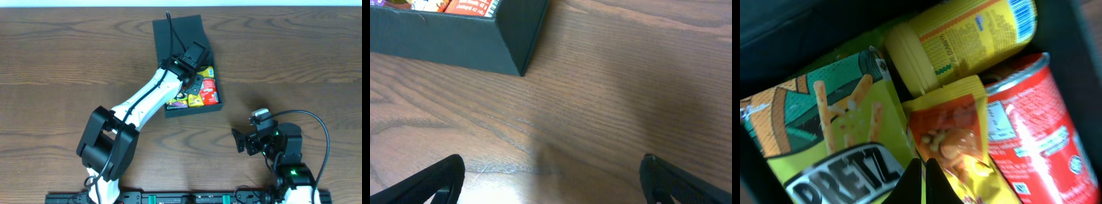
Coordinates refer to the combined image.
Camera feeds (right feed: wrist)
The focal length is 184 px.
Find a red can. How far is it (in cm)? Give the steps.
Location: (1034, 130)
Opposite edges: (991, 157), (1073, 125)
Size in pixels = sqrt((1073 - 991)^2 + (157 - 125)^2) = 88 px
Real size: about 5.2 cm
Distance = focal length * real size / size in pixels = 184 * 5.2 / 88 = 10.9 cm
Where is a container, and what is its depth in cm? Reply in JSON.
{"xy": [791, 28], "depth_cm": 9.2}
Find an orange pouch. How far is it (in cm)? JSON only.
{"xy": [955, 136], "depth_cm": 10.8}
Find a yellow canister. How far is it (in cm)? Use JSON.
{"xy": [967, 34], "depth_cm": 10.8}
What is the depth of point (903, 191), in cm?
6.1
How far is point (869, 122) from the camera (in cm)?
9.6
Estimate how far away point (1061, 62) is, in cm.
10.9
